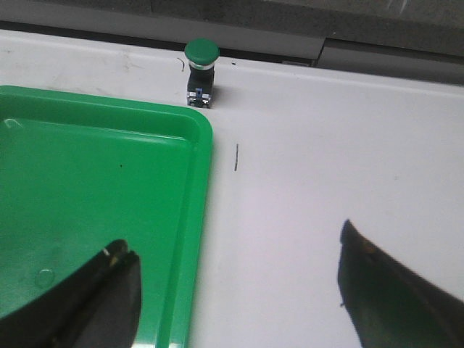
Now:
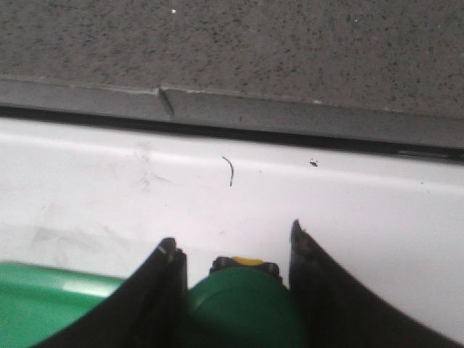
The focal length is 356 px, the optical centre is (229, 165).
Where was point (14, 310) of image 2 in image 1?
[32, 125]
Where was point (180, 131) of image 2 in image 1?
[149, 45]
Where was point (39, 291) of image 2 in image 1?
[56, 103]
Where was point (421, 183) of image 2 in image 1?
[295, 74]
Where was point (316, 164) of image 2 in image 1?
[235, 64]
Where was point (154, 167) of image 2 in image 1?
[131, 60]
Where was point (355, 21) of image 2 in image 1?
out of view
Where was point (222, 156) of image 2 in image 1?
[177, 58]
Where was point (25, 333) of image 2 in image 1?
[39, 137]
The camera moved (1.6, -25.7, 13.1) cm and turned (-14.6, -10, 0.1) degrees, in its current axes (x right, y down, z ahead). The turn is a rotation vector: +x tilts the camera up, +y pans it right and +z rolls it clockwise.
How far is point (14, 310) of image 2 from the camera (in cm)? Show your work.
Same point in image 1: (32, 125)
Lens distortion: small
Without the rotation = (32, 125) rotated by (14.6, 10, -0.1) degrees = (98, 35)
Parallax in y = 35 - 310 = -275 px
Pixels from centre = 35 - 165 = -130 px
Depth = (focal length * move down - pixels from centre * move ahead) / parallax = (356 * (-25.7) - (-130) * 13.1) / (-275) = (-9149.2 - (-1703)) / (-275) = -7446.2 / (-275) = 27.1 cm
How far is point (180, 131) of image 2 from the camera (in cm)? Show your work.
Same point in image 1: (149, 45)
Lens distortion: small
Without the rotation = (149, 45) rotated by (14.6, 10, -0.1) degrees = (206, -63)
Parallax in y = -63 - 131 = -194 px
Pixels from centre = -63 - 165 = -228 px
Depth = (focal length * move down - pixels from centre * move ahead) / parallax = (356 * (-25.7) - (-228) * 13.1) / (-194) = (-9149.2 - (-2986.8)) / (-194) = -6162.4 / (-194) = 31.8 cm
